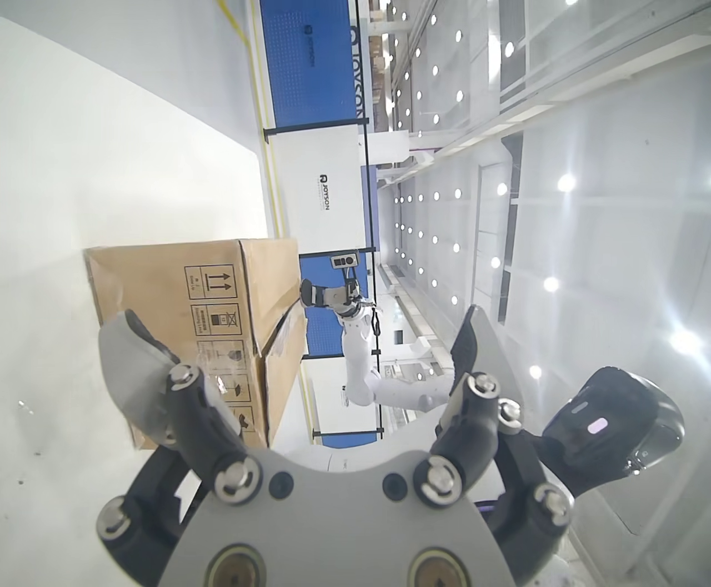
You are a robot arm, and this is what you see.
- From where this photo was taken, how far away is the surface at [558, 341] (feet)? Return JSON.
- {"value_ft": 14.6}
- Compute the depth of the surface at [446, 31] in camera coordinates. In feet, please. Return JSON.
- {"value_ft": 16.4}
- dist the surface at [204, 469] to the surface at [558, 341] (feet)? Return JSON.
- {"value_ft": 19.2}
